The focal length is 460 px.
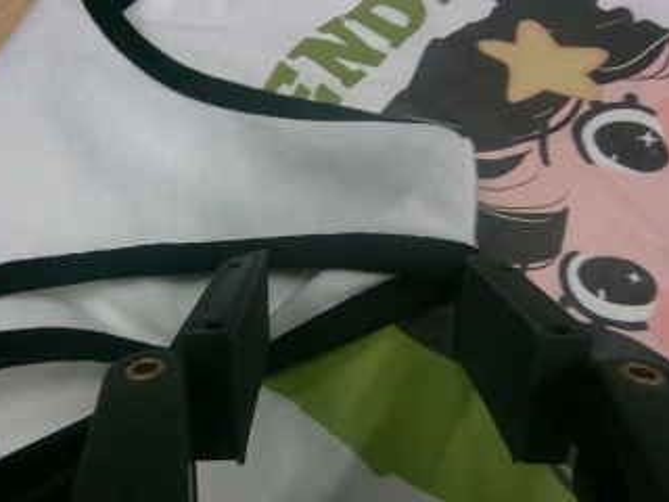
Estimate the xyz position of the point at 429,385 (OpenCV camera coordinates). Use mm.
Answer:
(22, 31, 105)

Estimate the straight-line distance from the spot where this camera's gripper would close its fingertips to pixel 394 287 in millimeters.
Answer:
18

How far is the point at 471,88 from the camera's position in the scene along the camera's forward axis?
0.460 feet

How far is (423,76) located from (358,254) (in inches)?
2.93

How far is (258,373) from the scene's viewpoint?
8.5 centimetres

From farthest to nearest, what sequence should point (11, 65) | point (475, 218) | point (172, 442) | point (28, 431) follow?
point (11, 65) → point (475, 218) → point (28, 431) → point (172, 442)

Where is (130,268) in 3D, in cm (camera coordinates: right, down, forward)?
(-4.6, 0.4, 10.1)

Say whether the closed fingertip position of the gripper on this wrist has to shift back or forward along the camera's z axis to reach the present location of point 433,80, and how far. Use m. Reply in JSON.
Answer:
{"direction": "forward", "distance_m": 0.028}

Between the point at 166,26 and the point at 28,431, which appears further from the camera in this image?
the point at 166,26

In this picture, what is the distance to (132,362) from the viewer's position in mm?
65

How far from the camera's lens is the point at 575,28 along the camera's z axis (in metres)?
0.149

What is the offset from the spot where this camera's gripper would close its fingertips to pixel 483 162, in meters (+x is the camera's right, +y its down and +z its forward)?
(0.036, -0.033, 0.016)

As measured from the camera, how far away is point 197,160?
4.61 inches

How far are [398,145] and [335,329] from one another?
4.7cm

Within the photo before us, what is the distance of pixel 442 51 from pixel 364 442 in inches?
4.71

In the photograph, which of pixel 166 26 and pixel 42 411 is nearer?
pixel 42 411

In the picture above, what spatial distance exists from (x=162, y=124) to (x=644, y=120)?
0.452 ft

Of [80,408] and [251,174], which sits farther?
[251,174]

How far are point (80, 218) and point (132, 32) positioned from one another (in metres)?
0.079

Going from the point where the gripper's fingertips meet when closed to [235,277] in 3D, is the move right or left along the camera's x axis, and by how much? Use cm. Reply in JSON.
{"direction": "left", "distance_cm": 2.5}

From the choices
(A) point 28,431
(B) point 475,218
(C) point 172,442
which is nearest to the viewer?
(C) point 172,442

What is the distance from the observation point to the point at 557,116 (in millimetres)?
135

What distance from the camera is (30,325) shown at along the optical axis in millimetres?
99

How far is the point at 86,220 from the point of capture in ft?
0.356

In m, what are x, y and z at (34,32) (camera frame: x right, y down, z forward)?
(-0.101, -0.073, 0.148)

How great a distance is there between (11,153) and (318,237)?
0.291 ft

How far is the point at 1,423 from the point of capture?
91 mm
